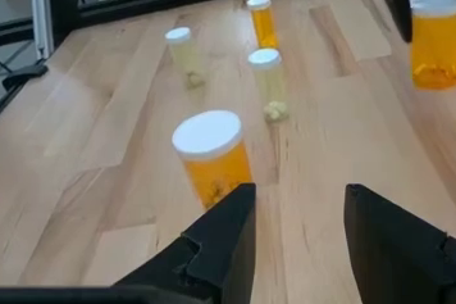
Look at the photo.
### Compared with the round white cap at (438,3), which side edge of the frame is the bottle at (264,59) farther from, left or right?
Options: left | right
right

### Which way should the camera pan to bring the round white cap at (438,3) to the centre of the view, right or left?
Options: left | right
right

